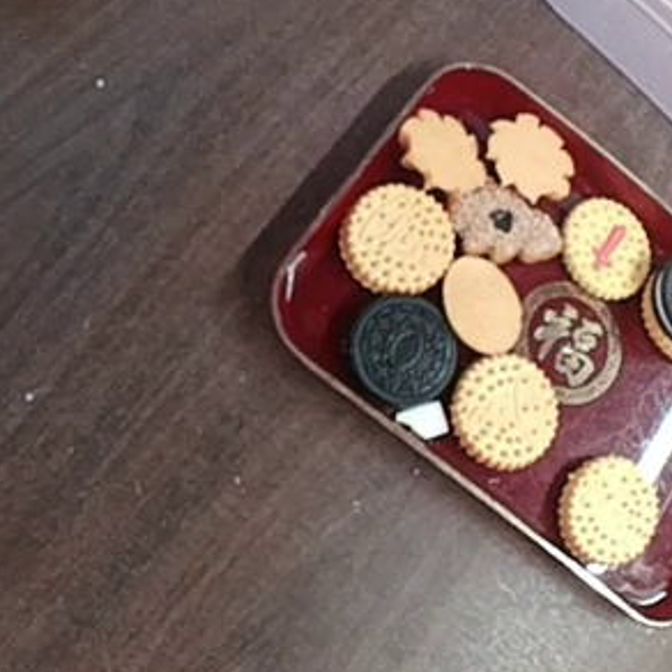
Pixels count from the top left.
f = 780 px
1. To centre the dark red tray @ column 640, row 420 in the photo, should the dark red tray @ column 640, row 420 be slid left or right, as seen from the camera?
left
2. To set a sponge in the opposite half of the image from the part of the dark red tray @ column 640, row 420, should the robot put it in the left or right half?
left
